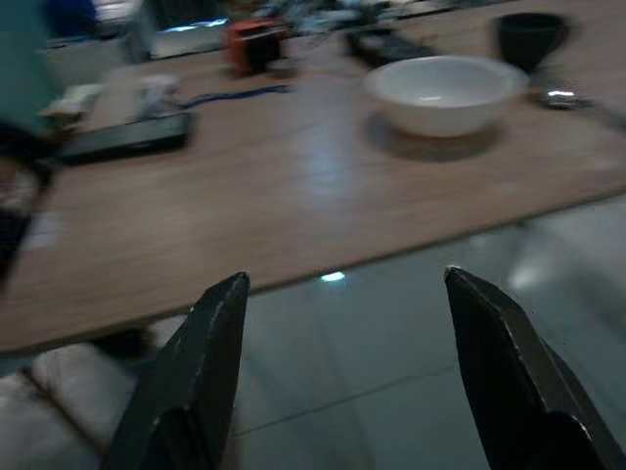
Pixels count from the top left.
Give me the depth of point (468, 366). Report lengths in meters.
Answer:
0.091
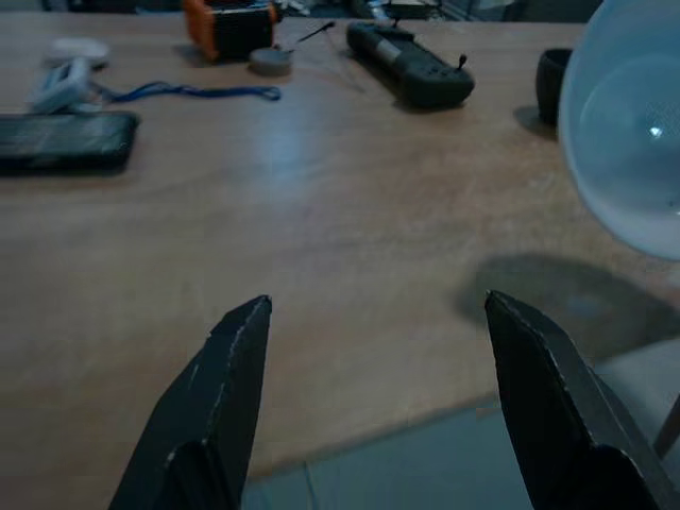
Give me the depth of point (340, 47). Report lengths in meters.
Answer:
0.612
